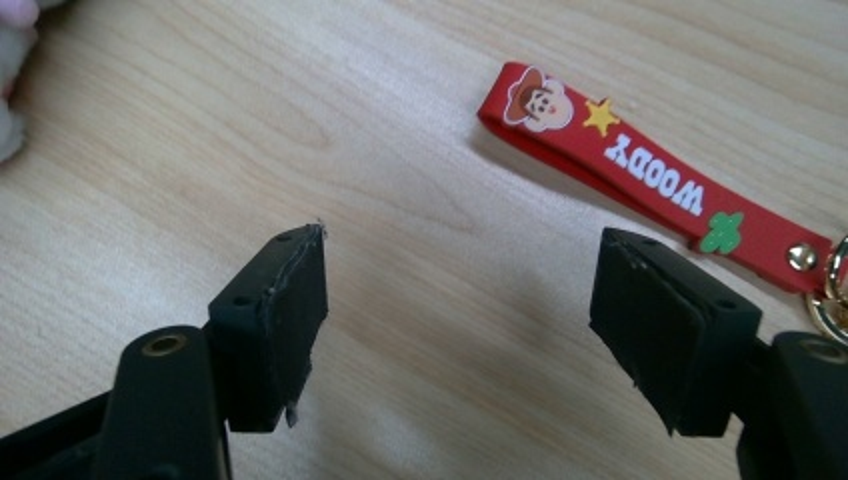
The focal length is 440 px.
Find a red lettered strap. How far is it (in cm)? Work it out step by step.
Pixel: (567, 129)
Edge pixels: (494, 84), (823, 273)
Span in pixels = √((823 - 494)² + (273 - 84)²) = 379 px
True span ≈ 10.3 cm
Depth = focal length × true span / span in pixels = 440 × 10.3 / 379 = 12.0 cm
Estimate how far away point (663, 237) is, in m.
0.12
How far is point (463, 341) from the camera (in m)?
0.12
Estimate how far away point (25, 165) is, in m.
0.12
